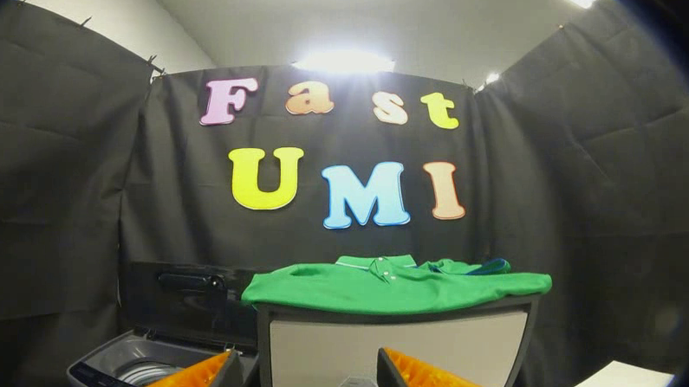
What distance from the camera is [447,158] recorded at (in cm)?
125.2

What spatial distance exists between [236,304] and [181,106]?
115.6 cm

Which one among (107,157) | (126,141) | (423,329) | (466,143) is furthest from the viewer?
(466,143)

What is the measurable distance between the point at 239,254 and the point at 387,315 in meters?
0.88

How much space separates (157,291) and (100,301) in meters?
0.51

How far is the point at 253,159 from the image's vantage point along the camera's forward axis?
3.930 ft

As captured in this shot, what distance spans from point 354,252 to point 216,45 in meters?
2.72

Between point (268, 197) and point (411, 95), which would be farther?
point (411, 95)

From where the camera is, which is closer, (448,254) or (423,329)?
(423,329)

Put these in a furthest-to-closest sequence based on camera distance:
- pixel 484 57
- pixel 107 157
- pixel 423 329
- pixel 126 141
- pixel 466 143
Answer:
pixel 484 57 → pixel 466 143 → pixel 126 141 → pixel 107 157 → pixel 423 329

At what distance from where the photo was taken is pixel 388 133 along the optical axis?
1296mm

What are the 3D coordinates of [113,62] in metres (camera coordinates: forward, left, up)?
(0.881, 1.059, 0.810)

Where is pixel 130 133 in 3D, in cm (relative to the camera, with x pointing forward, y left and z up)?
(102.7, 97.2, 37.2)

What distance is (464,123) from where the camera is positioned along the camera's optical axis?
1333 mm

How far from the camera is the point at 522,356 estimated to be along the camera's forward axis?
27.1cm

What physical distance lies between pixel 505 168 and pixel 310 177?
876 millimetres

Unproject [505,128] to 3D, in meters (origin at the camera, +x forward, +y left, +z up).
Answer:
(1.174, -0.769, 0.384)

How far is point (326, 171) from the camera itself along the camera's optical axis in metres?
1.22

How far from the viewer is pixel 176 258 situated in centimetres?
94.7

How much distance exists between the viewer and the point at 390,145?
127.2 centimetres

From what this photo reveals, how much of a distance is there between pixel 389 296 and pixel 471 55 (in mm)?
2786

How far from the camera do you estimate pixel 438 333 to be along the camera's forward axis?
0.923 ft

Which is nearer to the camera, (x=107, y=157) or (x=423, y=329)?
(x=423, y=329)
